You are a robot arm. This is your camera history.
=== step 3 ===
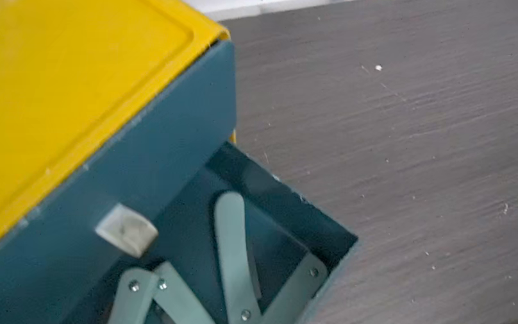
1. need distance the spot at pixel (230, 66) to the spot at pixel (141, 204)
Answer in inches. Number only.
3.1
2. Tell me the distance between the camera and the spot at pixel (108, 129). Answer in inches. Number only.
7.3
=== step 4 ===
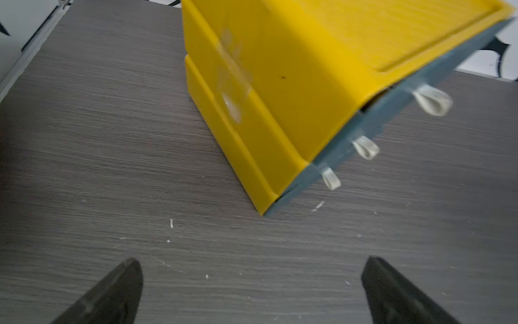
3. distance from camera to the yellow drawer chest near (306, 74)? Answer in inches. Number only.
4.9
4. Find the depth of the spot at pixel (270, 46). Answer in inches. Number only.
5.5
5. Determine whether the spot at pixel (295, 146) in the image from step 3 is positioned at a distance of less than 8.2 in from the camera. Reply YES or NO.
NO
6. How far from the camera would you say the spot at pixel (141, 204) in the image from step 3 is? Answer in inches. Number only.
8.9
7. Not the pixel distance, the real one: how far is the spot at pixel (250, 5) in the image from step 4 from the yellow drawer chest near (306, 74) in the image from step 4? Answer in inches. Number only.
2.3
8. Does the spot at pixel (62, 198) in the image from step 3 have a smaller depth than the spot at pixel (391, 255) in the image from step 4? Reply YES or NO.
YES
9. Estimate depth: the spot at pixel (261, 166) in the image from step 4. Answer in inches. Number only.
8.9
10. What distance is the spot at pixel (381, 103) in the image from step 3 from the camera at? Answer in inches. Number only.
19.4
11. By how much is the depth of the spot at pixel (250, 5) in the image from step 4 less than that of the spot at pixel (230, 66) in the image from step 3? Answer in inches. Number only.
3.5
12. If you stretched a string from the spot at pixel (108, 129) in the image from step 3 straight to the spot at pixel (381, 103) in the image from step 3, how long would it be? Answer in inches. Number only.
14.6
